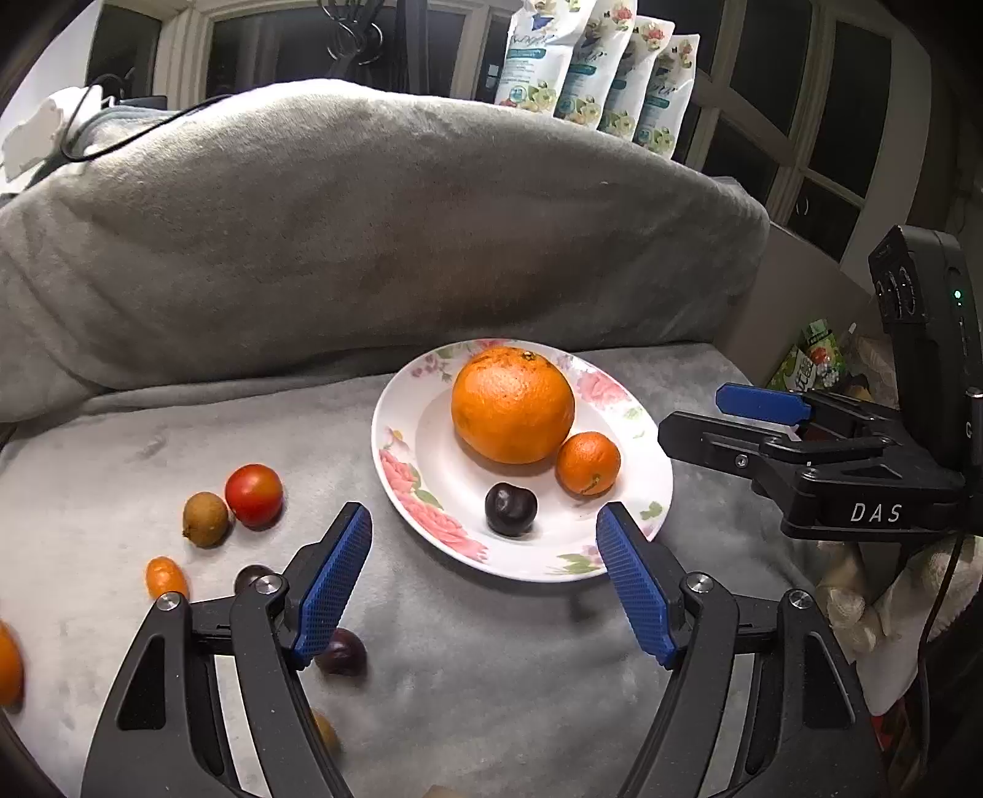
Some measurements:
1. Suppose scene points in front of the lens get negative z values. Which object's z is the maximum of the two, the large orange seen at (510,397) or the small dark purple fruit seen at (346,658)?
The small dark purple fruit
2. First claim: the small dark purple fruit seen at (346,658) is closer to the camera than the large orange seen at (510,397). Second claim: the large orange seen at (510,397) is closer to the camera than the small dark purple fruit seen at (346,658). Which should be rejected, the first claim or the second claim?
The second claim
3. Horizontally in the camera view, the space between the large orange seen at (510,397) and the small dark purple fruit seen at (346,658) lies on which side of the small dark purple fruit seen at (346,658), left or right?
Right
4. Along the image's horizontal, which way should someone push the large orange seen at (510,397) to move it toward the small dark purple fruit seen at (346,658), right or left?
Left
